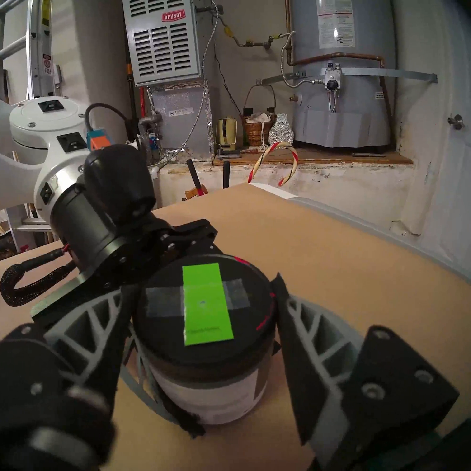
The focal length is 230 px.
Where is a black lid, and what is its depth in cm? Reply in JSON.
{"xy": [228, 359], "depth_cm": 8.4}
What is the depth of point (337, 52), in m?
1.00
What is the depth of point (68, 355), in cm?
6.5
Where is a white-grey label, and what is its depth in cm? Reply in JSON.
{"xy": [186, 110], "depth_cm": 130.4}
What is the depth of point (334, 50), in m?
1.00
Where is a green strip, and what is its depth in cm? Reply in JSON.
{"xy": [207, 316], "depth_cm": 9.9}
